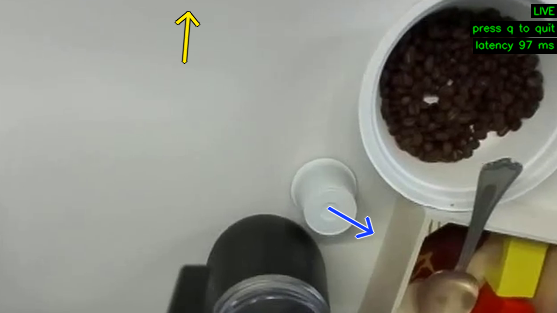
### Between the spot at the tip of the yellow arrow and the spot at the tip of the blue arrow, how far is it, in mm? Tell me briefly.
Approximately 217 millimetres.

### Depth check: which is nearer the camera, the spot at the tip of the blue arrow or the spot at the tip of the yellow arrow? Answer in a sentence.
I'd say the spot at the tip of the yellow arrow.

